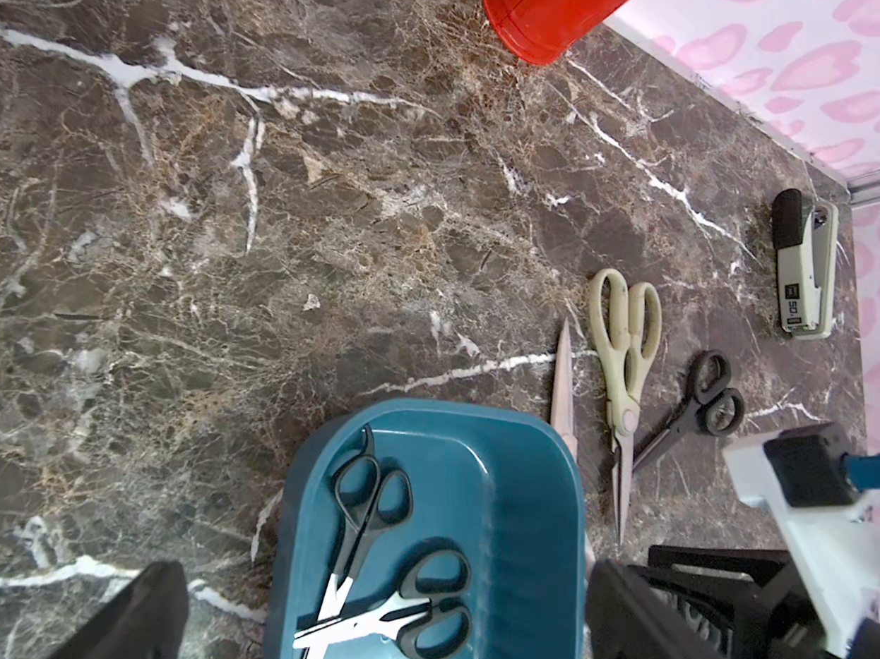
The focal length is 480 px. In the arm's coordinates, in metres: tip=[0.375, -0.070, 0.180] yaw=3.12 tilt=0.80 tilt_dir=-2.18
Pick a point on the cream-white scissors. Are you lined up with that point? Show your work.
Cream-white scissors: at (628, 329)
Going straight down, the gripper lands at: (219, 478)
Offset right in the image: about 0.307 m
Offset up in the image: about 0.089 m
Image right, in the arm's axes = (cos(yaw), sin(yaw)) = (cos(3.12), sin(3.12)) = (-1.000, 0.022)
Image up, in the arm's axes = (-sin(yaw), cos(yaw)) = (-0.022, -1.000)
Move = offset right * image right + offset up * image up = 0.307 * (-1.000, 0.022) + 0.089 * (-0.022, -1.000) = (-0.309, -0.082) m
Target = tip + move = (0.375, -0.070) + (-0.309, -0.082) = (0.066, -0.152) m
Distance to move = sqrt((-0.309)^2 + (-0.082)^2) = 0.320 m
Lined up (within 0.02 m)? 0.320 >= 0.02, so no
